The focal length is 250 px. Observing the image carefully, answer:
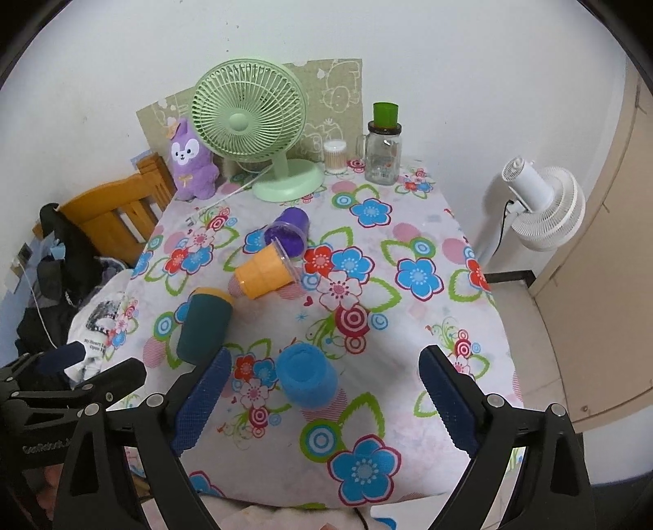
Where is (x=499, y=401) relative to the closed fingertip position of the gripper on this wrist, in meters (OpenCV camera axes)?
(0.061, 0.007, -0.064)

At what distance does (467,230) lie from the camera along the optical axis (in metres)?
0.861

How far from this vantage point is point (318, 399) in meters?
0.264

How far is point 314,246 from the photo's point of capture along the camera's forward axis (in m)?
0.453

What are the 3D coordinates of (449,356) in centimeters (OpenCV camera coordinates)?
(17.6, 11.0, 31.1)

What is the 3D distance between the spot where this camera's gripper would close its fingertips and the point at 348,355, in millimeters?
214

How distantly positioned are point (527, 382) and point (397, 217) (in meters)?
1.162

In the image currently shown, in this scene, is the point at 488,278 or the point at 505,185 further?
the point at 488,278

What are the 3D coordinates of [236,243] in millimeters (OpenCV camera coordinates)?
(-175, -71, 477)

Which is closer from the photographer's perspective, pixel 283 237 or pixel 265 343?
pixel 265 343

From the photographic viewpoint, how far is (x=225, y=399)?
30.2 centimetres

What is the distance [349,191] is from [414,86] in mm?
341

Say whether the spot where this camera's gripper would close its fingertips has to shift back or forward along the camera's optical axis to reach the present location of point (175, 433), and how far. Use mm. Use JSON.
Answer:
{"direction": "back", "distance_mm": 68}

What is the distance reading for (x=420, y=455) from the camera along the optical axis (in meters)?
0.239

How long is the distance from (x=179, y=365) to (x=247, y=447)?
17.0 cm

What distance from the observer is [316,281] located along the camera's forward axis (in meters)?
0.406

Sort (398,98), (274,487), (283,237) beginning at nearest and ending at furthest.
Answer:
(274,487)
(283,237)
(398,98)

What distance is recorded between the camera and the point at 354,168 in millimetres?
605

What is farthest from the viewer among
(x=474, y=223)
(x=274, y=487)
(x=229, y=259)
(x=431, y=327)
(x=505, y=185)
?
(x=474, y=223)

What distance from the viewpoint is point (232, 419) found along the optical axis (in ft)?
0.934

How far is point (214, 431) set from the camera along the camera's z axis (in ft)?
0.896

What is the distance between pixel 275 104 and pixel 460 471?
0.594 metres

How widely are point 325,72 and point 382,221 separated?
39.0 centimetres

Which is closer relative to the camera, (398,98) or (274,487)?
(274,487)

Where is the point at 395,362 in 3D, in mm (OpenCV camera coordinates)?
(96, 113, 317)

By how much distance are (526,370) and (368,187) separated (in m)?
1.211

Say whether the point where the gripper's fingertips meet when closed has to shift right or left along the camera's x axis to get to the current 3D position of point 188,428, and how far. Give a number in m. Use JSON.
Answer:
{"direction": "left", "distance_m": 0.050}
